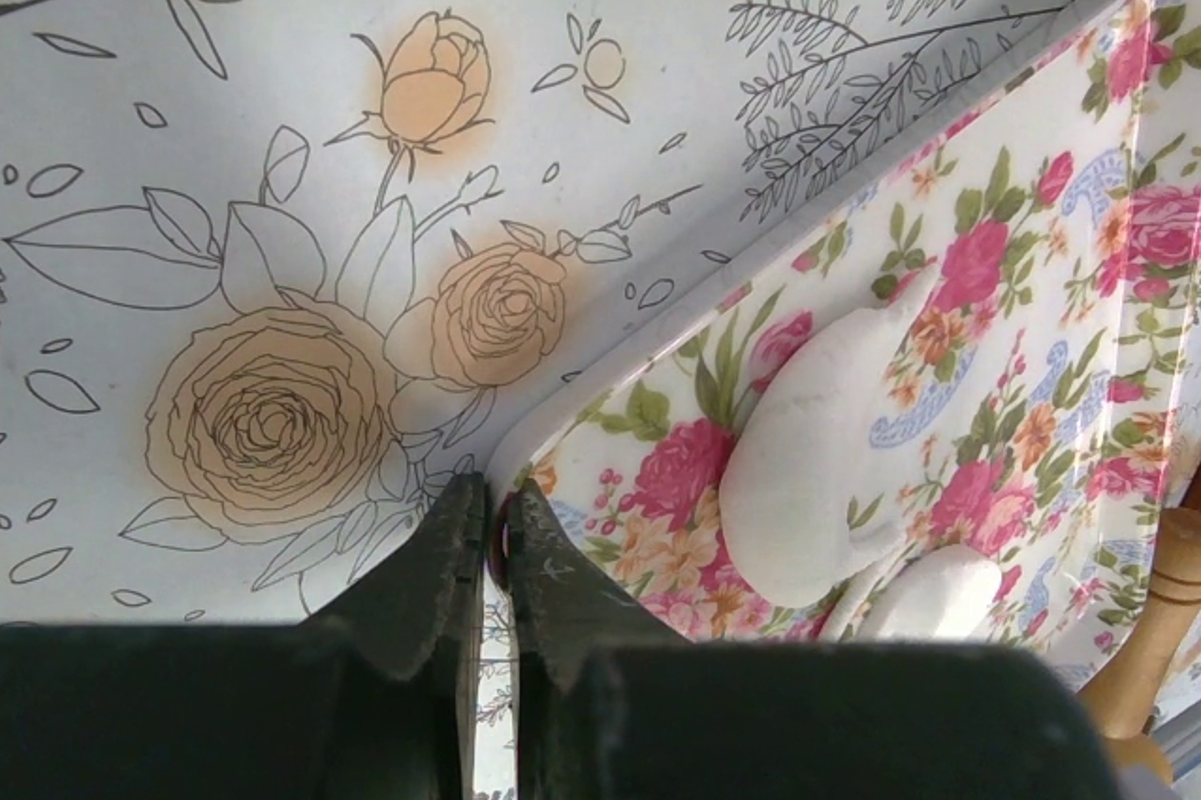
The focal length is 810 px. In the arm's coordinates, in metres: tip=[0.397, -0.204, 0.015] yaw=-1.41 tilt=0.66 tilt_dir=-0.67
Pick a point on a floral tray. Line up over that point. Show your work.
Floral tray: pixel (1041, 194)
Where the gripper would land: (483, 483)
Gap right in the picture: about 0.149 m
Gap up in the picture: about 0.040 m
Picture right, in the arm's axes = (cos(yaw), sin(yaw)) = (cos(-1.41), sin(-1.41)) = (0.160, -0.987)
Picture up, in the arm's axes = (-sin(yaw), cos(yaw)) = (0.987, 0.160)
Move = gap right * picture right + gap up * picture up = 0.149 * (0.160, -0.987) + 0.040 * (0.987, 0.160) = (0.063, -0.141) m
Goal = tip + move = (0.397, -0.204) + (0.063, -0.141) = (0.460, -0.345) m
Distance to move = sqrt(0.063^2 + (-0.141)^2) = 0.154 m
Lined up already (within 0.02 m)? 0.154 >= 0.02, so no
